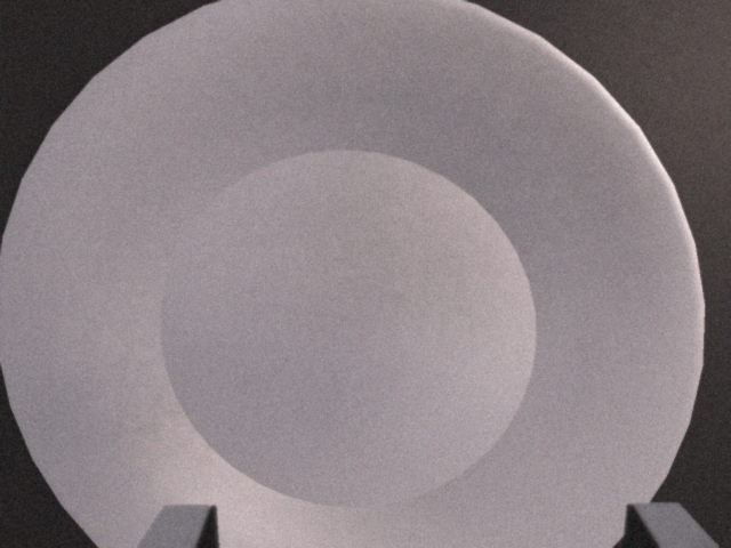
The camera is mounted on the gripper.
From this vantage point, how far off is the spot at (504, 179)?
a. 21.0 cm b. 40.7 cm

a

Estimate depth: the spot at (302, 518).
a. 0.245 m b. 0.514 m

a

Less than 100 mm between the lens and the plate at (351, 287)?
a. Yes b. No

b

